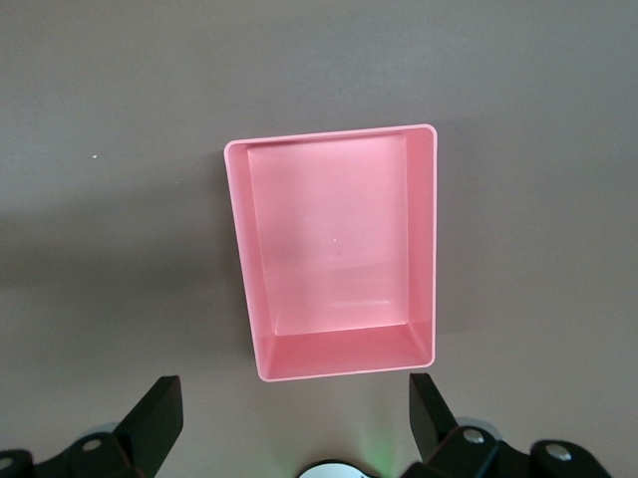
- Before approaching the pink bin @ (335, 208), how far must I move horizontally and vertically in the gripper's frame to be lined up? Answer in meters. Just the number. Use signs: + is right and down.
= 0.035, -0.060
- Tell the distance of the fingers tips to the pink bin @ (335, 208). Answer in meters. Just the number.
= 0.406
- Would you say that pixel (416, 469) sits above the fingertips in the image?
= no
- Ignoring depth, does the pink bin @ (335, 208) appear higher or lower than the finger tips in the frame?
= higher
